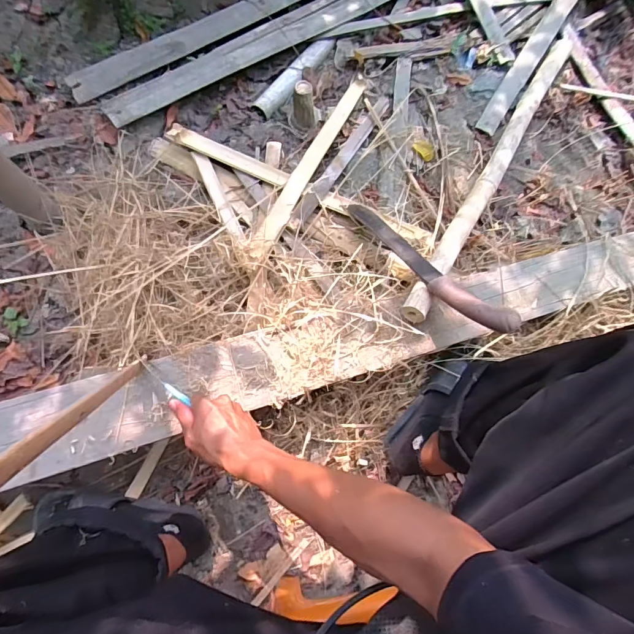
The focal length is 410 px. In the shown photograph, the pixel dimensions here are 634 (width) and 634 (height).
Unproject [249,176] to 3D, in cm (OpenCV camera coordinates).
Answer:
(-13.6, -28.4, 82.2)

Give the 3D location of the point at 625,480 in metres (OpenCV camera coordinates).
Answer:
(0.229, 0.122, 0.302)

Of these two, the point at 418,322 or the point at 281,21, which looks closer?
the point at 418,322

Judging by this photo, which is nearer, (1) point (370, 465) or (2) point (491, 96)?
(1) point (370, 465)

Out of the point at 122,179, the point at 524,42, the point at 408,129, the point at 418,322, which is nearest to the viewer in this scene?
the point at 418,322

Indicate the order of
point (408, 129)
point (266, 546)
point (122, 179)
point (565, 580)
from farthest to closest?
point (408, 129) > point (122, 179) > point (266, 546) > point (565, 580)

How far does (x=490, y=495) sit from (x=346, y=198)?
1.971ft

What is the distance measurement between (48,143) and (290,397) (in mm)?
741

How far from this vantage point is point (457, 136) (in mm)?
921

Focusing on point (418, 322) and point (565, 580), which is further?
point (418, 322)

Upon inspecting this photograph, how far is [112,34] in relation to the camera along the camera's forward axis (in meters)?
0.95

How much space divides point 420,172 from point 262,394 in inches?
24.18

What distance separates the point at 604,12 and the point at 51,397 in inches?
62.77

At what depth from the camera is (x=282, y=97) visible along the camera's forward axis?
0.93 meters

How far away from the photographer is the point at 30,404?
53.7 centimetres

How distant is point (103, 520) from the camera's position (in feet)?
1.51

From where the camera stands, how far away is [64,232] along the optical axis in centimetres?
73.4

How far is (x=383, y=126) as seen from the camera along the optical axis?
2.893ft

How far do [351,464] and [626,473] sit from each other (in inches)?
18.63

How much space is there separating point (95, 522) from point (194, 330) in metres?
0.33

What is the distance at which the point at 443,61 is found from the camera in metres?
0.97

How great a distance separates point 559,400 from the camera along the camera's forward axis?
14.00 inches

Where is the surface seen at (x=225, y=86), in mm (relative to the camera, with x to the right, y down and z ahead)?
(-214, -537, 945)
